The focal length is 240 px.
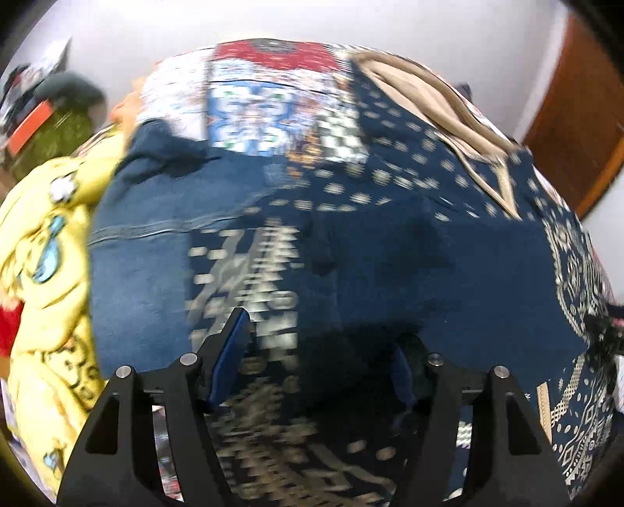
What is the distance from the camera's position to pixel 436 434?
0.139 feet

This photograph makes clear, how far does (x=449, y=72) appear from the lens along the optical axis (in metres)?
0.946

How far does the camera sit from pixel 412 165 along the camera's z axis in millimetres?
198

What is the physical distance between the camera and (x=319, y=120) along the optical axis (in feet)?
0.886

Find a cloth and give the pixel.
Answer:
(43, 273)

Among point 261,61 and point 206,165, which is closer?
point 206,165

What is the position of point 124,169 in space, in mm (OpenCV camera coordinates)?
(-211, -92, 193)

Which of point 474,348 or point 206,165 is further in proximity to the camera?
point 206,165

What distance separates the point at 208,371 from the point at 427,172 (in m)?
0.216

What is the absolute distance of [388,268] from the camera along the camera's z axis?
146 millimetres

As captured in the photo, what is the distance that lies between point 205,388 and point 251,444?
0.246ft

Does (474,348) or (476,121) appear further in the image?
(476,121)

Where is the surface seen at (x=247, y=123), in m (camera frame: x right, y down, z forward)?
(-0.091, -0.180, 0.290)

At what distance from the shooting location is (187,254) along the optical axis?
162 millimetres

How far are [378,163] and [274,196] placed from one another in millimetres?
97

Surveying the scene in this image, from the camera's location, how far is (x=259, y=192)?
23.5 centimetres

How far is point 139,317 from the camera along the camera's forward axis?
0.147 metres

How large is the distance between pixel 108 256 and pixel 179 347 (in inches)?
4.47
